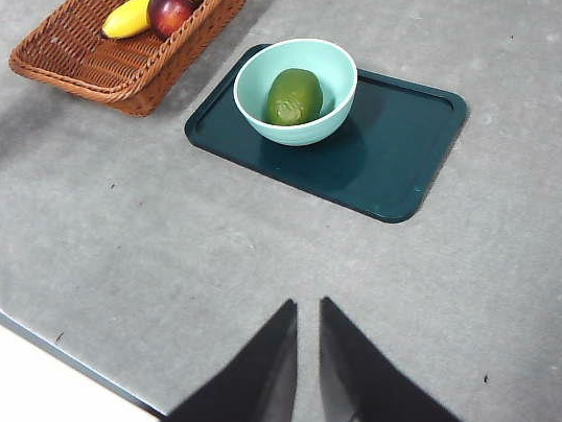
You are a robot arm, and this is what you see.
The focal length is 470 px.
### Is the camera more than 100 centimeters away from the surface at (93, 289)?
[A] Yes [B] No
B

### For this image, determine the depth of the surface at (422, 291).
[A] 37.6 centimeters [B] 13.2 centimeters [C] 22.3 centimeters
A

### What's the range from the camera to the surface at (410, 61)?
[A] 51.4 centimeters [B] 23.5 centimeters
A

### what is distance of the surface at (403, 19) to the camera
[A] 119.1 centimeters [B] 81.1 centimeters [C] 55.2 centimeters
C

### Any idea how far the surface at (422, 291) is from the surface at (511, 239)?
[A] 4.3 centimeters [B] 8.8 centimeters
B

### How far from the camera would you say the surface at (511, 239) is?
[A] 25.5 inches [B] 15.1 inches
B

